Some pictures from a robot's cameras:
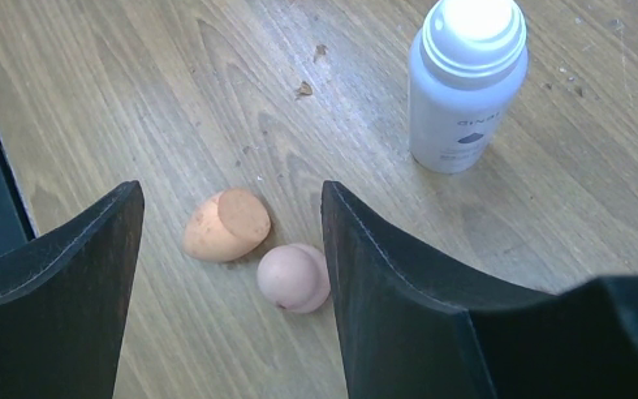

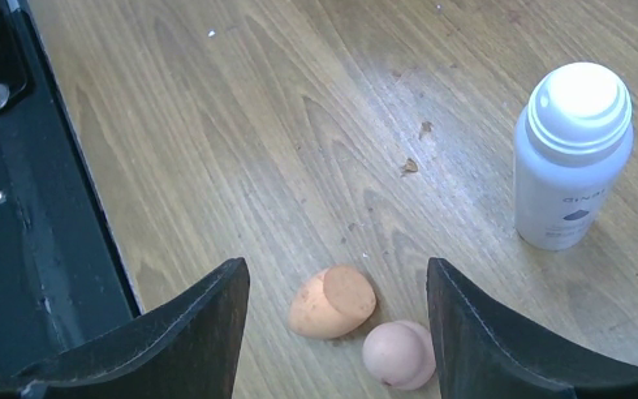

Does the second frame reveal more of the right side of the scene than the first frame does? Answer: No.
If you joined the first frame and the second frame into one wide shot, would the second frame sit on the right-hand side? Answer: No.
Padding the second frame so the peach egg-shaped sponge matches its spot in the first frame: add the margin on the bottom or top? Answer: Bottom.
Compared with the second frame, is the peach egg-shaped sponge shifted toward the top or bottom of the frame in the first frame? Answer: Top.
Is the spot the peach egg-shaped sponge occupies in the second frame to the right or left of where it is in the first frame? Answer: Right.
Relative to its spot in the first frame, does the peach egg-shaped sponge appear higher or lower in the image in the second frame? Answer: Lower.
